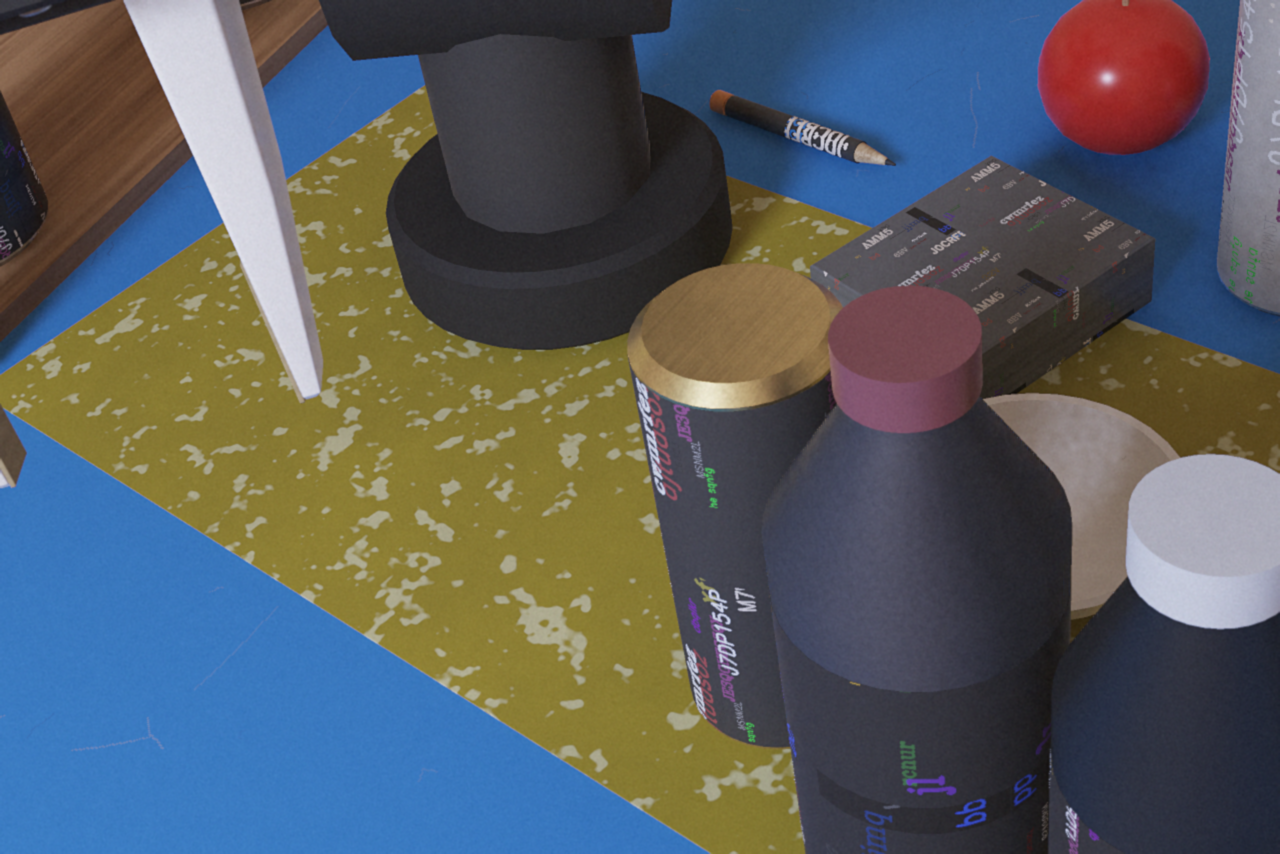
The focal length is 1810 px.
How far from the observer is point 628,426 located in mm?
610

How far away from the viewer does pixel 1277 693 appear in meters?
0.322

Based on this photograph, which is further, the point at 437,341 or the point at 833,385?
the point at 437,341

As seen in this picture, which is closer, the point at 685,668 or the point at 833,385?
the point at 833,385

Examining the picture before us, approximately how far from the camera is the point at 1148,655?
12.82 inches

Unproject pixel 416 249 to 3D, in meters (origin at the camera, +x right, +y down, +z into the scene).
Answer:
(-0.080, -0.063, 0.645)

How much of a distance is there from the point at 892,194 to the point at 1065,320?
11.9cm

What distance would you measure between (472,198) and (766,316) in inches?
9.38

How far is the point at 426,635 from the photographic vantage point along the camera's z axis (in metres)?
0.552

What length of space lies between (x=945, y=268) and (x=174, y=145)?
0.350m

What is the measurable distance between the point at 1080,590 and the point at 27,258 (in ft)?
1.431

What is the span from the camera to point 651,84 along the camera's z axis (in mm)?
771

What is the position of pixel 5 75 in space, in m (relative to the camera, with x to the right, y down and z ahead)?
(-0.294, -0.163, 0.838)

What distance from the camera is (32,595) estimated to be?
591mm

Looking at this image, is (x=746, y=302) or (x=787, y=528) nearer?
(x=787, y=528)

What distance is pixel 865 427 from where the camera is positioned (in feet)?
1.184

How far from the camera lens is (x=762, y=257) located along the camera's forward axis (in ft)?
2.195
